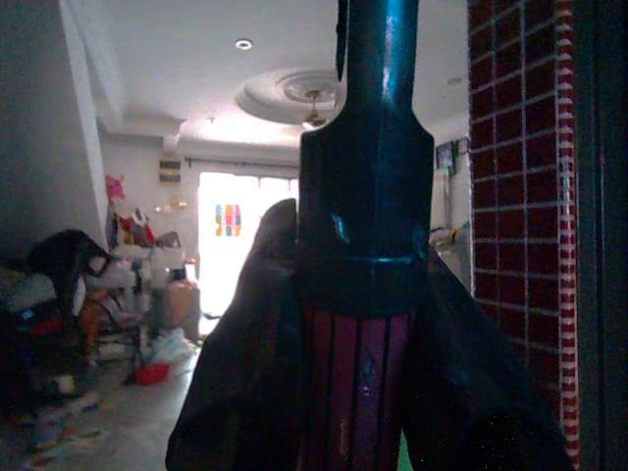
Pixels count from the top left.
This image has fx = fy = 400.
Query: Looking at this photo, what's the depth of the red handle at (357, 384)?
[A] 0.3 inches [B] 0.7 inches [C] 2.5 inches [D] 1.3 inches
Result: C
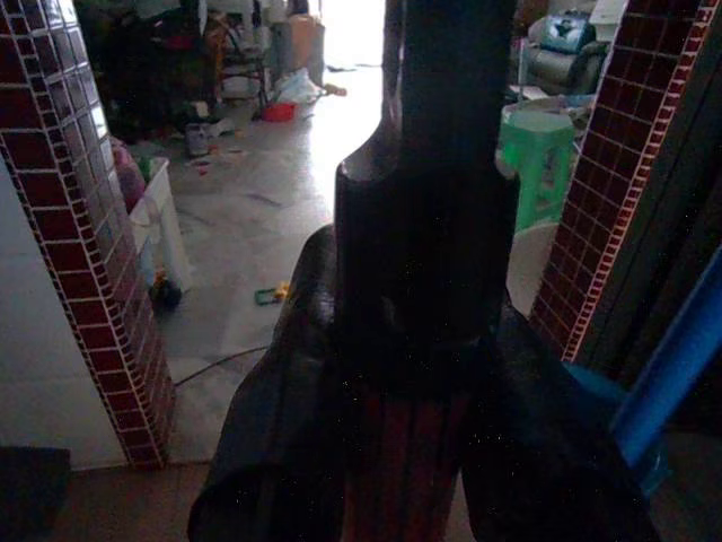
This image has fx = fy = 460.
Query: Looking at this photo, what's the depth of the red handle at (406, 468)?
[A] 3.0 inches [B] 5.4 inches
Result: A
